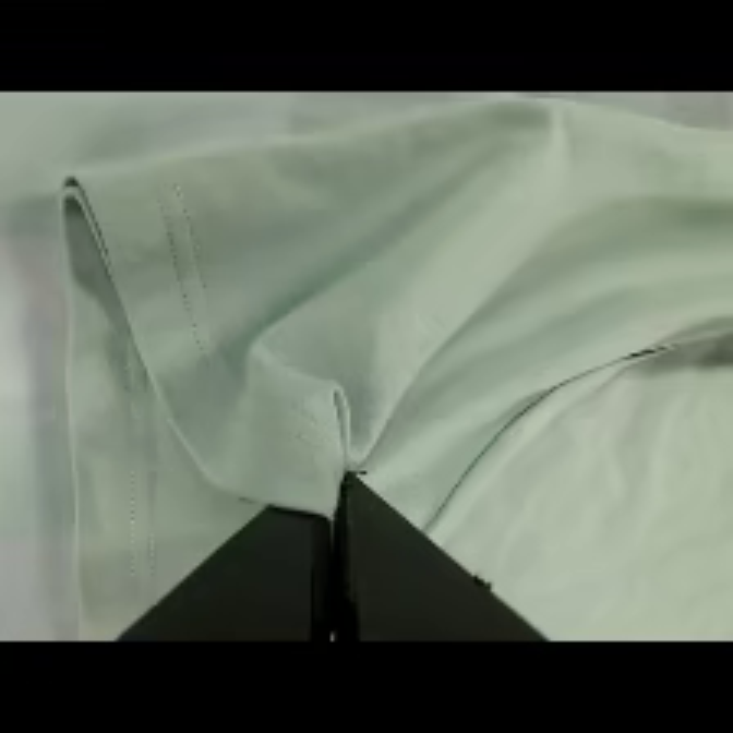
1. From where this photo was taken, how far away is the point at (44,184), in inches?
The camera is separated from the point at (44,184) by 7.3 in.
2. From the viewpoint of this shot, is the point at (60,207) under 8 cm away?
no
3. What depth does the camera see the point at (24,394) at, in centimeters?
The camera sees the point at (24,394) at a depth of 19.6 cm.
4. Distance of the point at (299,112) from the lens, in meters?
In camera coordinates, the point at (299,112) has a depth of 0.216 m.
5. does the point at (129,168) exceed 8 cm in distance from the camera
yes
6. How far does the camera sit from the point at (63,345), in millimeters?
The depth of the point at (63,345) is 199 mm.
